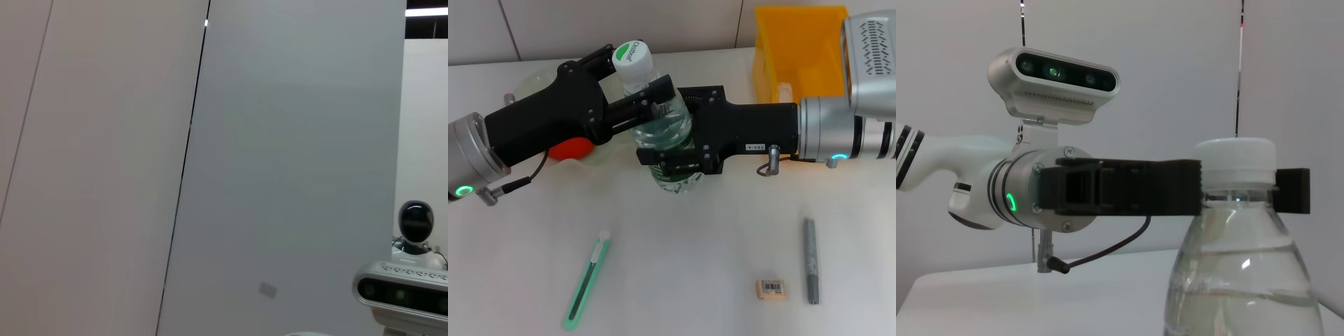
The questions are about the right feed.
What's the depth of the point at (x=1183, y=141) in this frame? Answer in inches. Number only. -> 31.5
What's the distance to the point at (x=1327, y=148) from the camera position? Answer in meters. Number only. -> 0.611
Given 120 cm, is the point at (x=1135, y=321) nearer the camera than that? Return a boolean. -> True
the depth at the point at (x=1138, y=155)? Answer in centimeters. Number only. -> 78.9
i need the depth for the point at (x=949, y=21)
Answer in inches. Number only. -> 26.6
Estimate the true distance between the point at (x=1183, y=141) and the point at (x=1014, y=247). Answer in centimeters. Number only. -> 36.7
